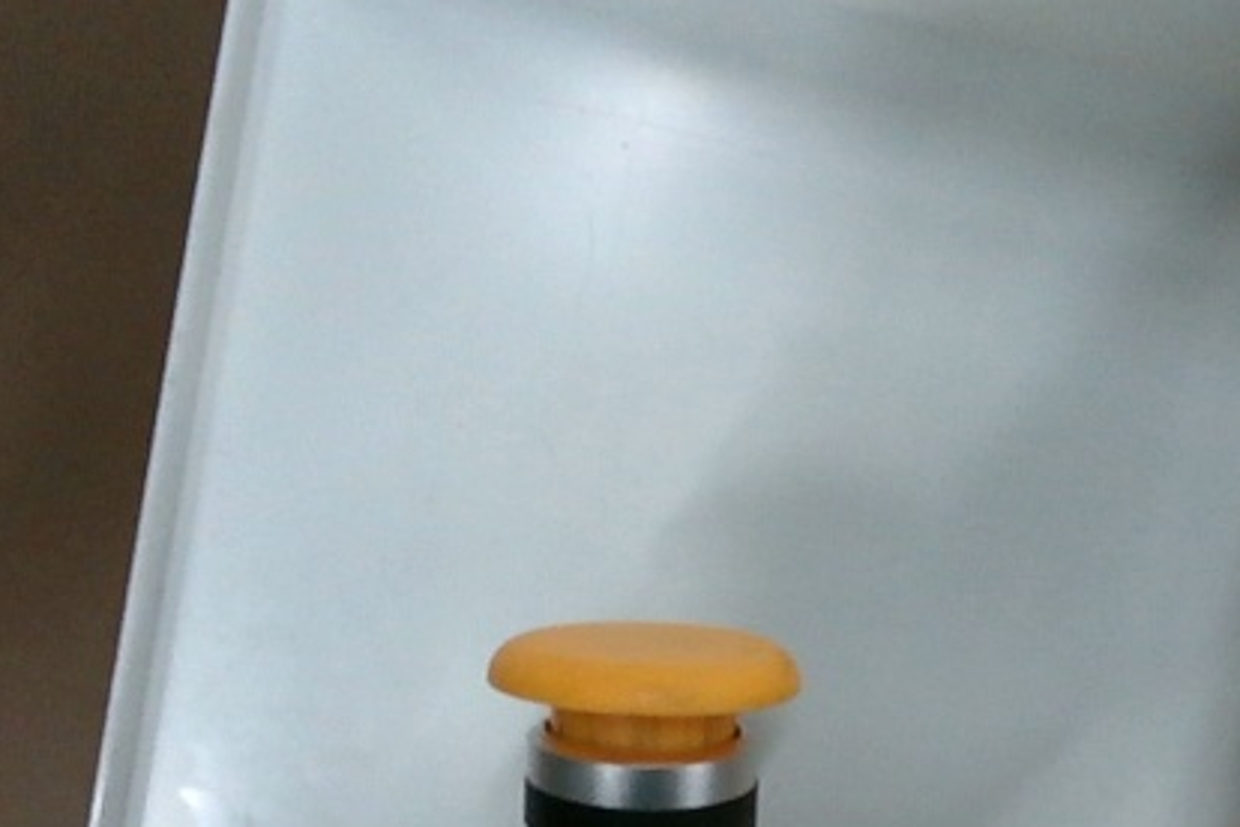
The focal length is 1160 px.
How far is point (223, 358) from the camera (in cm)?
18.6
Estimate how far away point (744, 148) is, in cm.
18.2
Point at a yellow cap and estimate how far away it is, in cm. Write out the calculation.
Location: (636, 690)
Edges: (504, 690), (795, 690)
Size in pixels = 795 − 504 = 291 px
Actual size ≈ 3.6 cm
Depth = focal length × actual size ÷ size in pixels = 1160 × 3.6 ÷ 291 = 14.4 cm
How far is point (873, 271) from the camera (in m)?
0.18
